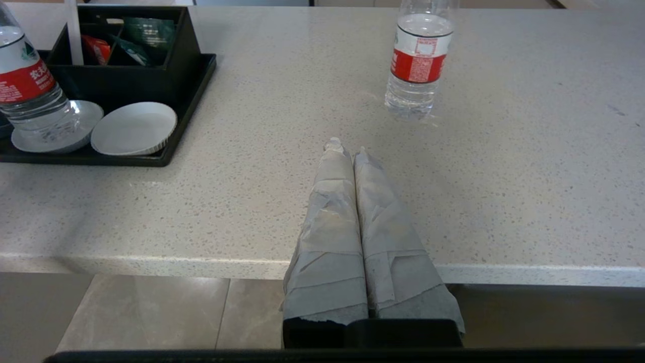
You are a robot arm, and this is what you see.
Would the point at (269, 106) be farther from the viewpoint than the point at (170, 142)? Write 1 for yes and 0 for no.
1
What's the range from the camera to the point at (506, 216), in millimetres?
344 mm
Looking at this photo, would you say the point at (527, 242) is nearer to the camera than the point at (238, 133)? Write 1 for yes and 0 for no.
1
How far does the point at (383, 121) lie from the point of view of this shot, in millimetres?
441 mm
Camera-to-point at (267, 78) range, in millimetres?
504 mm
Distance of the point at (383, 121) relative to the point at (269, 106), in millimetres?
161 mm
